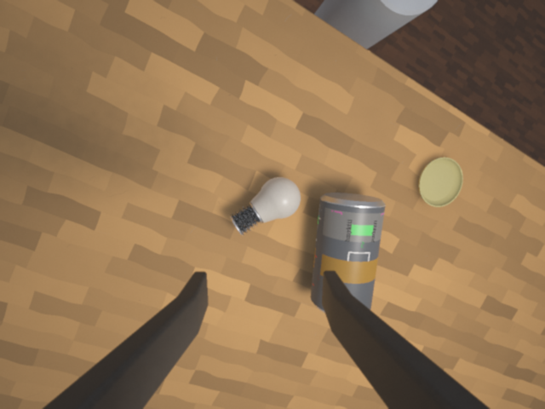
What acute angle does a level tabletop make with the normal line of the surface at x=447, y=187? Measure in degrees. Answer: 89
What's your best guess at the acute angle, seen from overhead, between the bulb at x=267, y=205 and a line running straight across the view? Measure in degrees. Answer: 31
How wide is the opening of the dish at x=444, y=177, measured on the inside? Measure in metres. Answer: 0.057
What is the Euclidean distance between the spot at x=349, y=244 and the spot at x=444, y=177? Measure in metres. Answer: 0.173
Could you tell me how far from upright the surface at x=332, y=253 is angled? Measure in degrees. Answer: 40
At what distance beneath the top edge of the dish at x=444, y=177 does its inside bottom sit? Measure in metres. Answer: 0.007
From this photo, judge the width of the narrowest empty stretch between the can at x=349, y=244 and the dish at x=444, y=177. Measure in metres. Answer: 0.069
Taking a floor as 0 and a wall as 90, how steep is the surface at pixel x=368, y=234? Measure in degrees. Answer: 8
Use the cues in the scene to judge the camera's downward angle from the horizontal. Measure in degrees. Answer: 74
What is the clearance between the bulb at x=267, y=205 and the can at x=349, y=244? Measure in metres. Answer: 0.021
